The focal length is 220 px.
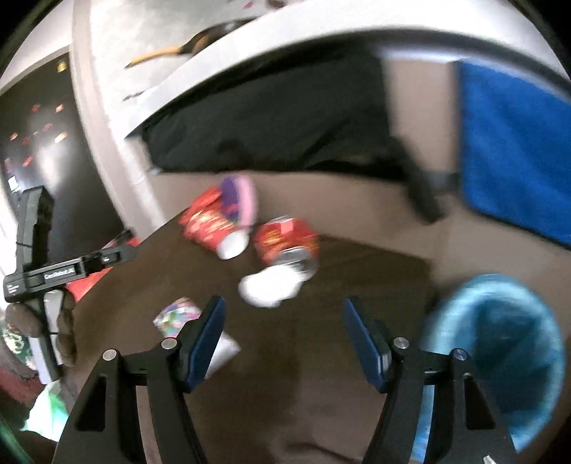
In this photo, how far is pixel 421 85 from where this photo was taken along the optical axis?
0.475 ft

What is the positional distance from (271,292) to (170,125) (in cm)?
43.1

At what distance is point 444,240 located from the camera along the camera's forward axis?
231mm

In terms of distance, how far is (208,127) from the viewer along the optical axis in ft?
1.093

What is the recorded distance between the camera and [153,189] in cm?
72.4

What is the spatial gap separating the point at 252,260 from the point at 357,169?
203 millimetres

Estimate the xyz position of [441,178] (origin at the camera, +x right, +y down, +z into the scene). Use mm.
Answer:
(175, -71, 192)

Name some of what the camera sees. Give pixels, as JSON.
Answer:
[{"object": "blue-lined bin", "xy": [500, 343]}]

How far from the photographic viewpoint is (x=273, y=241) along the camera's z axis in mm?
312

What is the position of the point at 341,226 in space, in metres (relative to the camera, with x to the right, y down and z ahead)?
(0.086, -0.024, 0.329)

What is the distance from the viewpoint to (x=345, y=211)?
30.8 centimetres

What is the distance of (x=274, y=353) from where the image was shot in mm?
211

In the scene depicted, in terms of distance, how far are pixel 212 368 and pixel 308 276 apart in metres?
0.168

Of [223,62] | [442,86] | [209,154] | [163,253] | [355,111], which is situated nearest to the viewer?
[442,86]

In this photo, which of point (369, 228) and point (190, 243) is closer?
point (369, 228)

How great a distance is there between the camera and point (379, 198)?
0.263 m

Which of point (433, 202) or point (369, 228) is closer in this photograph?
point (433, 202)

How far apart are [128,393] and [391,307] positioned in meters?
0.252
